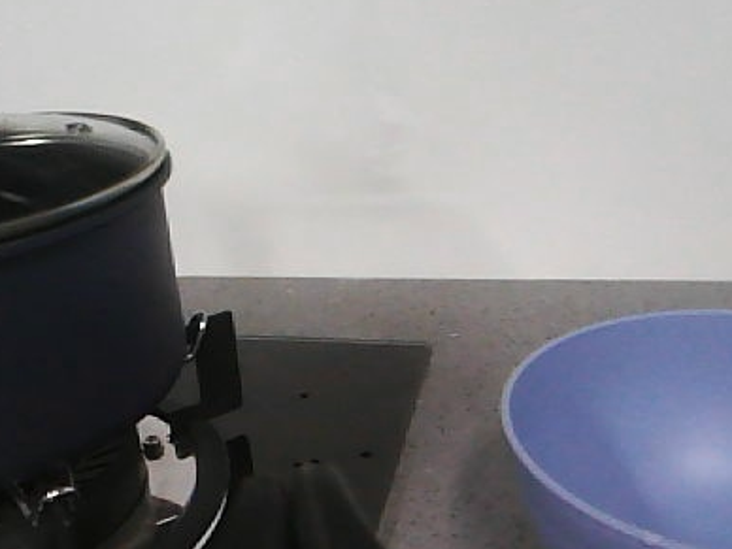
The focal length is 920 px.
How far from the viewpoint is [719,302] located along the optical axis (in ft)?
1.785

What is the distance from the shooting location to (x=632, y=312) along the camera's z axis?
1.757 ft

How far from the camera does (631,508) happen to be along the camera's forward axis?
0.351 meters

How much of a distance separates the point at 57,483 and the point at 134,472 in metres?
0.066

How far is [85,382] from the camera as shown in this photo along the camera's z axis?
29.8 centimetres

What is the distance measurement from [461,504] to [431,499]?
0.013 meters

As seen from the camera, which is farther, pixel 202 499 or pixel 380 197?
pixel 380 197

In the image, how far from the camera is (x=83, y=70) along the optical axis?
0.591m

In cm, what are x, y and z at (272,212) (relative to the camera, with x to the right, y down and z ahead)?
(-6.2, -4.1, 60.9)

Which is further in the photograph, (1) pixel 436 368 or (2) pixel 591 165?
(2) pixel 591 165

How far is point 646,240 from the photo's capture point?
1.888 feet

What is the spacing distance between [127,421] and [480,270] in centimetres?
32.9

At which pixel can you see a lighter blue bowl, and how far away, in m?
[712,480], 0.359 m

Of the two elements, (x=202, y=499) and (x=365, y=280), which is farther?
(x=365, y=280)

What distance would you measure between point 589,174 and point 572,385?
0.789ft

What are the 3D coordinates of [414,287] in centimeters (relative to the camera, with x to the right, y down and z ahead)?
(3.0, 0.8, 59.2)

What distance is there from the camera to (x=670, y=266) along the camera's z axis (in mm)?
579

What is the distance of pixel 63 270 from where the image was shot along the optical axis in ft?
0.930
